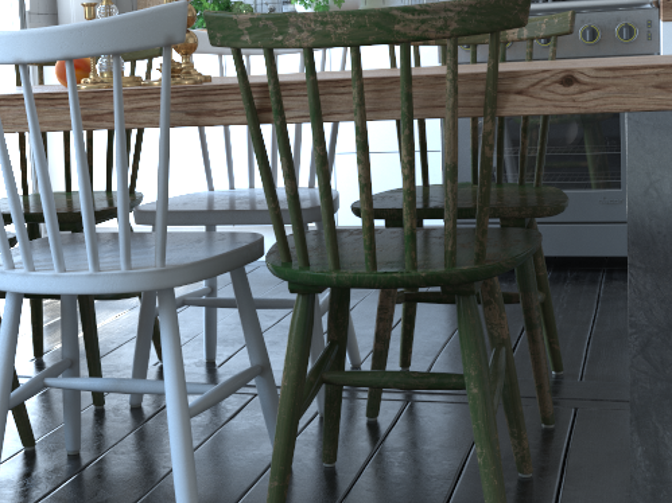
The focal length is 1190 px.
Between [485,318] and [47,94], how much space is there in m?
0.82

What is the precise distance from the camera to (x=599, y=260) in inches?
166

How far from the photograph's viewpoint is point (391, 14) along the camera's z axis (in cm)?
158

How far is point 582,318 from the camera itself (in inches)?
132

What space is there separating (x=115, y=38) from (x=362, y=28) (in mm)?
361

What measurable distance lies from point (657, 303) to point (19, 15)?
10.1 feet

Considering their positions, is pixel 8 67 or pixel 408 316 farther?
pixel 8 67

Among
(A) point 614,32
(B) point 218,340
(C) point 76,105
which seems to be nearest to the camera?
(C) point 76,105

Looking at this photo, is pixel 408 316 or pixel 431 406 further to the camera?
pixel 408 316

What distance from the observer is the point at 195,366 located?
9.72ft

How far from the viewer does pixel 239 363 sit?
2973mm

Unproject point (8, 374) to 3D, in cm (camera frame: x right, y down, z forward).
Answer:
(-54, 20, 193)

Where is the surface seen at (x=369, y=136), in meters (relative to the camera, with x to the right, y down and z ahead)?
(0.12, -0.41, 4.24)

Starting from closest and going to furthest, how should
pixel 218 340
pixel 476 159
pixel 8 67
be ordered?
1. pixel 476 159
2. pixel 218 340
3. pixel 8 67

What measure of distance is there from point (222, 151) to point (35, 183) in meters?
0.71

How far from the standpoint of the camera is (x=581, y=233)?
396 centimetres

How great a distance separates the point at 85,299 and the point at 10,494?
24.0 inches

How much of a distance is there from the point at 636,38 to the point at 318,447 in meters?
2.08

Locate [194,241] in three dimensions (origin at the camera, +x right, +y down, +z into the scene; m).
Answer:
(-0.25, -0.02, 2.07)

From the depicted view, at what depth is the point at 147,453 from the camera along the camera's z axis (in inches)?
90.8

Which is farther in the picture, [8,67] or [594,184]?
[8,67]

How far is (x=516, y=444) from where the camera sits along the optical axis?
2.10 meters

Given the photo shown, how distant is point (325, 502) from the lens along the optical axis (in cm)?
203
